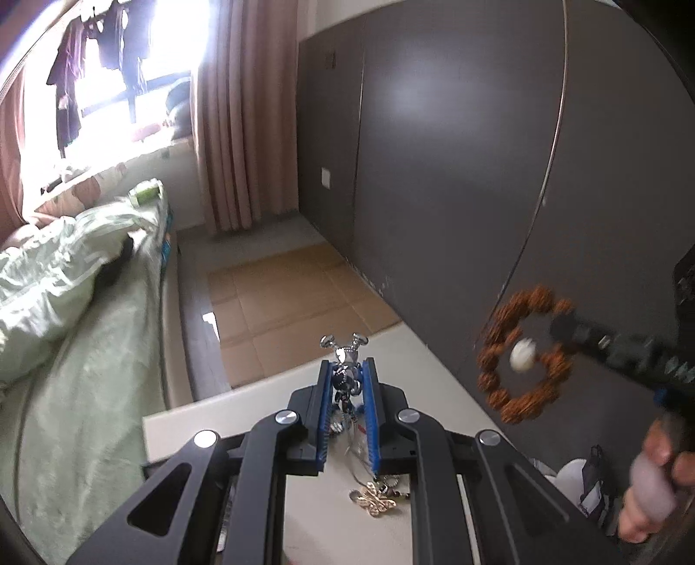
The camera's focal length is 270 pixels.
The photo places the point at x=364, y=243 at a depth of 1.16 m.
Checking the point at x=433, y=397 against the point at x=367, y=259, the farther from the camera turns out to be the point at x=367, y=259.
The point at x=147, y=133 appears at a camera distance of 1.29 m.
